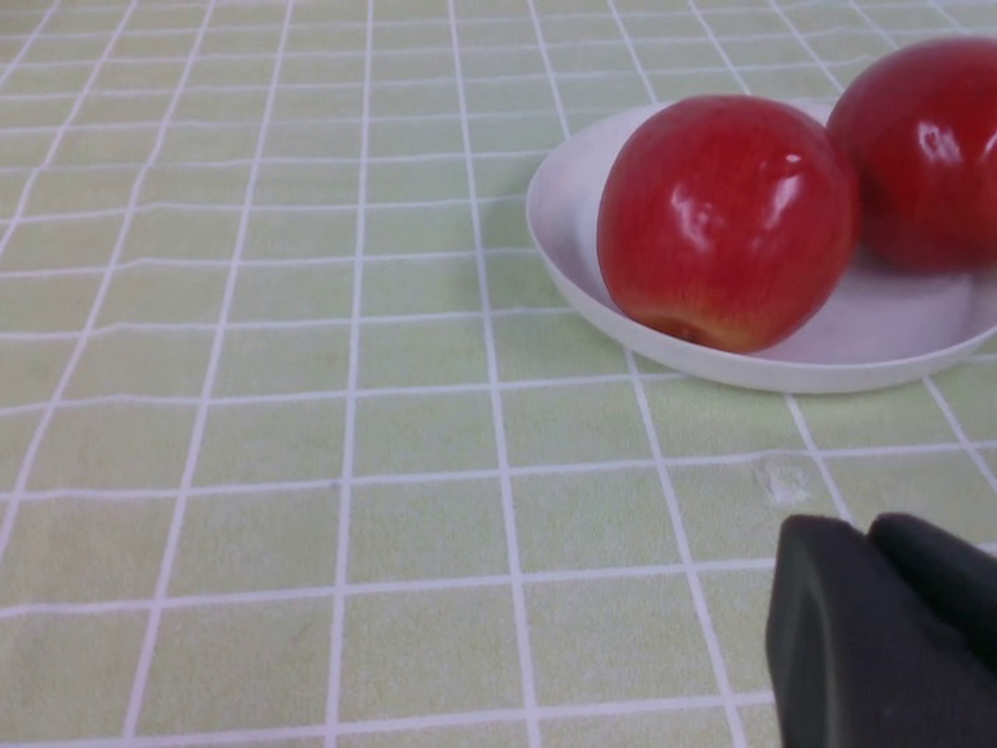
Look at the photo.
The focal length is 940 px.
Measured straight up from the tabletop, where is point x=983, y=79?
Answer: 0.079 metres.
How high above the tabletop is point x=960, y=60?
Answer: 0.080 metres.
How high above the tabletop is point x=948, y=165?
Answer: 0.059 metres.
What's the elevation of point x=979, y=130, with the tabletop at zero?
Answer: 0.069 metres.
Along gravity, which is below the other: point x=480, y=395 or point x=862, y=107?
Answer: Point x=480, y=395.
